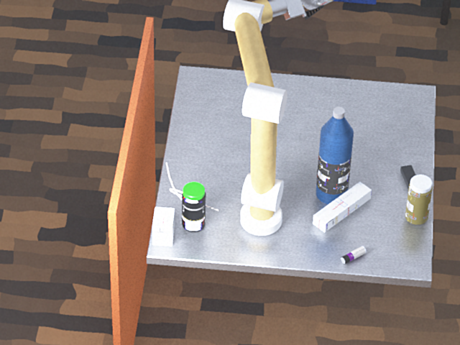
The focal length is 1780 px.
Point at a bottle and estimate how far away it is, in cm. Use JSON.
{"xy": [334, 157], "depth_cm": 472.3}
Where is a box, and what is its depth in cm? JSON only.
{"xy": [342, 207], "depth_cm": 479.7}
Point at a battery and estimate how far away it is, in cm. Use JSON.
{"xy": [353, 254], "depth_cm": 469.8}
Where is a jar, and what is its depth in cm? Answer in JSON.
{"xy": [418, 200], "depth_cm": 473.1}
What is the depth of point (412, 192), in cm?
472.5
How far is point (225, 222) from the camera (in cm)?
479.7
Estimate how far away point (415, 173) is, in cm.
491.7
